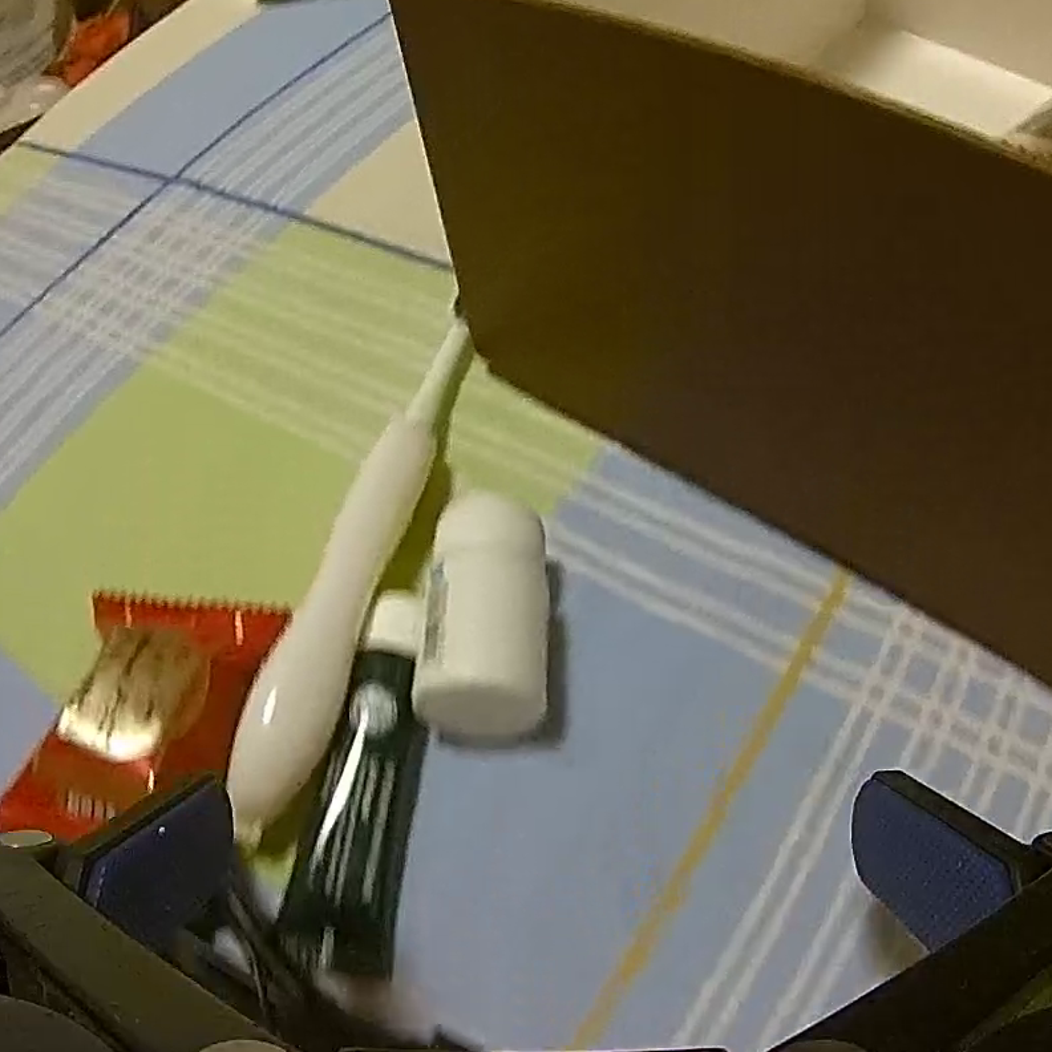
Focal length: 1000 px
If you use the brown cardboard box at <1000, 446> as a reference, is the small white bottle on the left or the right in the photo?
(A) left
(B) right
(A) left

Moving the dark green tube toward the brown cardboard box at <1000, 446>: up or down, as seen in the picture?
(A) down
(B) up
(B) up

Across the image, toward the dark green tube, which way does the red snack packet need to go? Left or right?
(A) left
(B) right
(B) right

